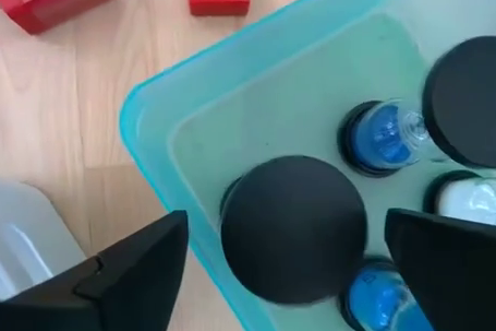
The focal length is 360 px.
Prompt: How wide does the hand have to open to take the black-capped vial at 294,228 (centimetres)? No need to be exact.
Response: 5

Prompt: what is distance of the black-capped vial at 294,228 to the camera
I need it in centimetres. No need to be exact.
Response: 11

